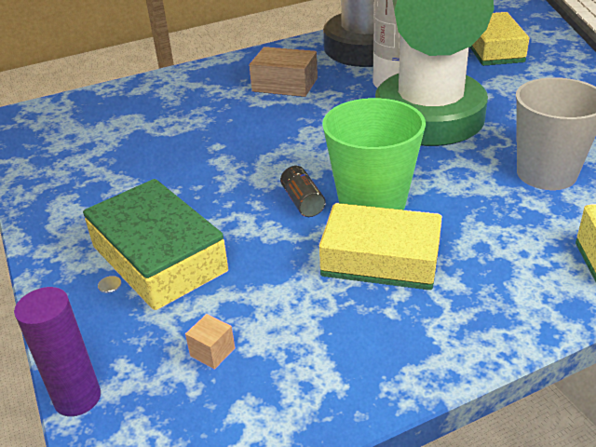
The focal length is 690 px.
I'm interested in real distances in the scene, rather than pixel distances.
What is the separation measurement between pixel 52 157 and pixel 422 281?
423mm

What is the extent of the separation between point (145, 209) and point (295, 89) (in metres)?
0.299

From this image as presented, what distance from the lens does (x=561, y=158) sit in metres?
0.609

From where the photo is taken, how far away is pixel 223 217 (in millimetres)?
630

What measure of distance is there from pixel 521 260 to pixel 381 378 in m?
0.172

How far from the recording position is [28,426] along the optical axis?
1.565 meters

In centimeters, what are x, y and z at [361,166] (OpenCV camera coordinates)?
(5.3, -4.7, 56.6)

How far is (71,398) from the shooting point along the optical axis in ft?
1.479

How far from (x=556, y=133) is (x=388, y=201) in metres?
0.155

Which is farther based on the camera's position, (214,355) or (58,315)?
(214,355)

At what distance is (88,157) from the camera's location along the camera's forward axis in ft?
2.383

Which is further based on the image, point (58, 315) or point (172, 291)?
point (172, 291)

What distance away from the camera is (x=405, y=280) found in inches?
21.30

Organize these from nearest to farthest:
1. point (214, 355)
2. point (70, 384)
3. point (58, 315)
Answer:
point (58, 315) < point (70, 384) < point (214, 355)

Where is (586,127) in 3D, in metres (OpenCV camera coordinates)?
(0.246, -0.082, 0.586)

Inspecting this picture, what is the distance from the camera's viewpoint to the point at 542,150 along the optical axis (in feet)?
1.998

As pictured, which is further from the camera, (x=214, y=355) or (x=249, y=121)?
(x=249, y=121)

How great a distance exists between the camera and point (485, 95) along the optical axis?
718 mm

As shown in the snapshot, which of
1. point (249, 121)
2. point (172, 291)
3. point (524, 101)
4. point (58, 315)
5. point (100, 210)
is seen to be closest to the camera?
point (58, 315)

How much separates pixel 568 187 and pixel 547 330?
7.49 inches

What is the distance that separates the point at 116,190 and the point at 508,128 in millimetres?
410

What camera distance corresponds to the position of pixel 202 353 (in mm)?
485

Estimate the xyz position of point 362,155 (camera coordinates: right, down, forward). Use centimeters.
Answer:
(5.2, -5.5, 55.7)
